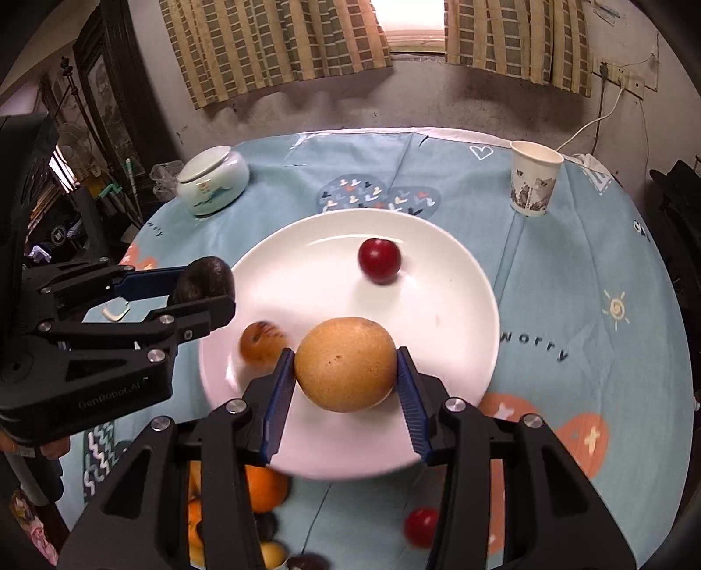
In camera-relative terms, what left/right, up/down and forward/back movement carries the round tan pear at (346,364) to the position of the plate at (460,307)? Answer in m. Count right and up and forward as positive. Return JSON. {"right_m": 0.095, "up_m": 0.011, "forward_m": 0.115}
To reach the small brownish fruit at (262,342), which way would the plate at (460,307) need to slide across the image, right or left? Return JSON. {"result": "left"}
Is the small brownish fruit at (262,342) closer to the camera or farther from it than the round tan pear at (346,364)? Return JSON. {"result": "farther"}
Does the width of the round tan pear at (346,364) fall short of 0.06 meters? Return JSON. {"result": true}
